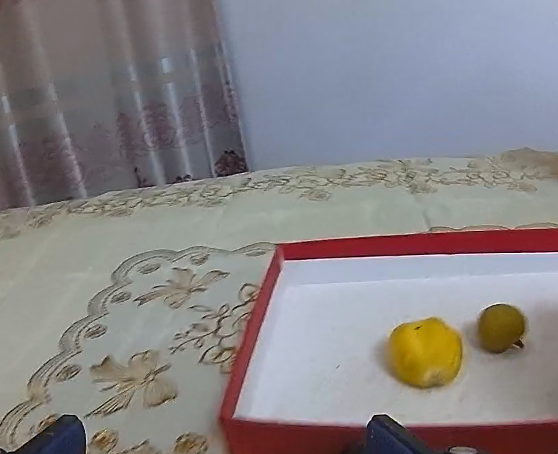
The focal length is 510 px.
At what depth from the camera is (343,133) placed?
1322 mm

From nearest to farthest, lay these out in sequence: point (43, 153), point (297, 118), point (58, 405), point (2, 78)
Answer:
point (58, 405) → point (2, 78) → point (43, 153) → point (297, 118)

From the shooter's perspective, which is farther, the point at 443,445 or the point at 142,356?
the point at 142,356

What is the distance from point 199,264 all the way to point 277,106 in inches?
38.79

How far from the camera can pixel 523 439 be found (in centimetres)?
19.6

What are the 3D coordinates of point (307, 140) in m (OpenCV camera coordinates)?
(0.079, -0.236, 1.371)

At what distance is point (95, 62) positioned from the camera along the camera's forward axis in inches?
41.18

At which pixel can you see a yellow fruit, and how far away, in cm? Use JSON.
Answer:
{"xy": [425, 352], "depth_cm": 26.1}

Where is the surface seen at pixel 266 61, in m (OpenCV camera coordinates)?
(-0.028, -0.448, 1.325)

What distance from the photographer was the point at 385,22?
1.163 m

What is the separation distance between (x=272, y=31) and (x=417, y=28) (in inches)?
14.75

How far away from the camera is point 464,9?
1075mm

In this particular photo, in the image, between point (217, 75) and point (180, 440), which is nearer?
point (180, 440)

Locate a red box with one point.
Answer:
[435,437]

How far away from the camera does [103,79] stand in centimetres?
106.6

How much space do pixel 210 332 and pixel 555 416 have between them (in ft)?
0.763

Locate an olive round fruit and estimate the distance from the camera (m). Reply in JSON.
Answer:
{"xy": [501, 328], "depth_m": 0.277}

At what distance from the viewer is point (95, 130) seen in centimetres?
103.7

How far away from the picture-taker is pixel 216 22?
52.13 inches

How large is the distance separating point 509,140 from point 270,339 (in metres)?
1.060
